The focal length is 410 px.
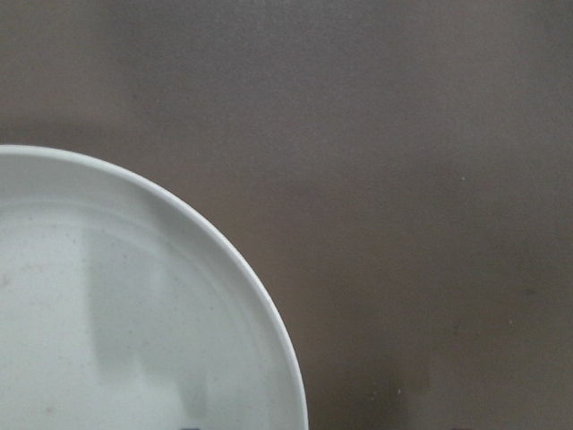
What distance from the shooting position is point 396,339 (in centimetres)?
17.2

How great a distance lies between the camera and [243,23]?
0.16 m

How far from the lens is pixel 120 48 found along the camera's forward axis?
16.3 cm

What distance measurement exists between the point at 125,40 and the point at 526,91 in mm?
162

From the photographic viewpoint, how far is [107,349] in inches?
6.27

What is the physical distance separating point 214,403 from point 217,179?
0.09m

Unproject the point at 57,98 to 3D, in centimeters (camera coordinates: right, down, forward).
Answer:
(-9.1, -4.6, 16.4)

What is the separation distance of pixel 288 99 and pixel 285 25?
0.095 ft

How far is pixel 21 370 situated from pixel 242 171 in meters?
0.11

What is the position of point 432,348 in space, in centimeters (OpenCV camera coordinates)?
(6.1, 5.6, 17.3)

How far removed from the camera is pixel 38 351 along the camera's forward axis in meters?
0.16

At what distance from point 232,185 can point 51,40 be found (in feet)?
0.30

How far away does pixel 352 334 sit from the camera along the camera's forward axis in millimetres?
172

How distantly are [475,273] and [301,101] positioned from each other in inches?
3.96

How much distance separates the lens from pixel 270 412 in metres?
0.15

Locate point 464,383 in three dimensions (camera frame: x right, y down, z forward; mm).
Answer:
(74, 72, 174)

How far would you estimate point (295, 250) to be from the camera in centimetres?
16.9

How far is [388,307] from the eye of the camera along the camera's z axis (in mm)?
171
